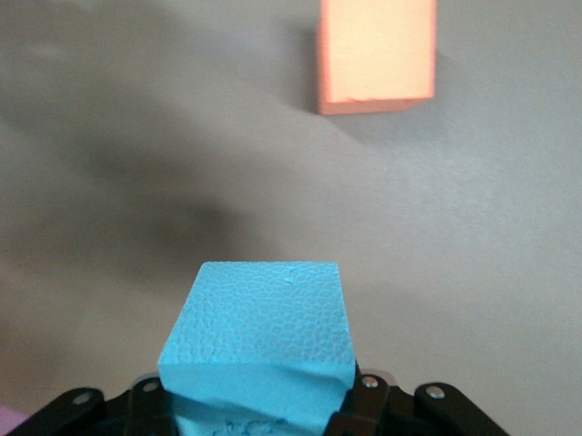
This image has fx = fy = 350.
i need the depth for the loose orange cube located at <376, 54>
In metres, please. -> Maybe 0.204 metres.
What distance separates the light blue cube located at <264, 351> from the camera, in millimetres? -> Around 109 millimetres.
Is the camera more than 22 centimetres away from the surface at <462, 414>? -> nope
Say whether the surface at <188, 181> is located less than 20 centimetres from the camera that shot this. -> nope
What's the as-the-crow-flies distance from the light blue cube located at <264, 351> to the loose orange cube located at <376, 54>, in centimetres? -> Approximately 17.6 centimetres.
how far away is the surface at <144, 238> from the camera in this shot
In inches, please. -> Estimated at 11.1 inches.
